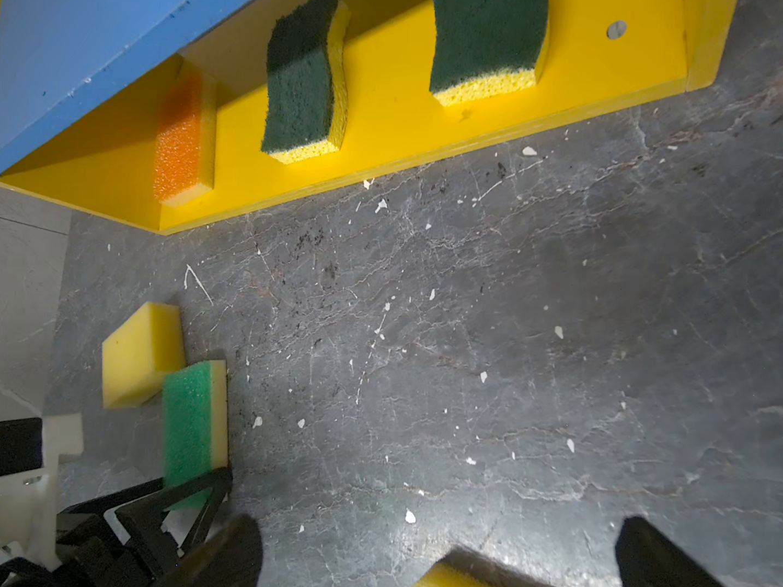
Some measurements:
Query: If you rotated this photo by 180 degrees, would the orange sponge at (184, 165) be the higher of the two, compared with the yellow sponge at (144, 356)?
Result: no
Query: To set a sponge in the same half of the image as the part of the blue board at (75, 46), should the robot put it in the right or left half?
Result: left
